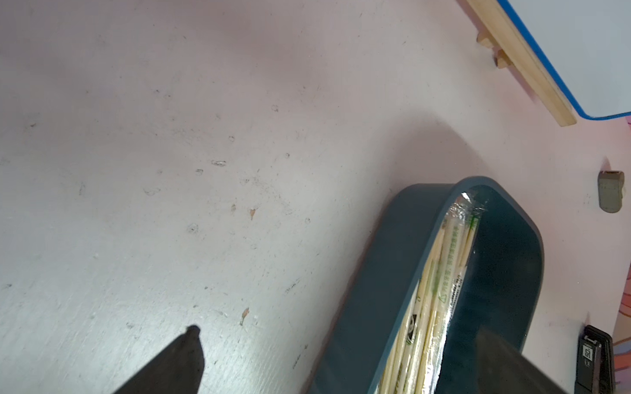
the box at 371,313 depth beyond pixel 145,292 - 1.0 inches.
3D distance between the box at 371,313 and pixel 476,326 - 6.3 inches.
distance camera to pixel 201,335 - 7.1 inches.
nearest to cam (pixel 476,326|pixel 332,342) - Pixel 332,342.
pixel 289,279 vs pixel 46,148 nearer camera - Pixel 46,148.
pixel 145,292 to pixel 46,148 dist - 3.1 inches.
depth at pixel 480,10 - 8.6 inches.
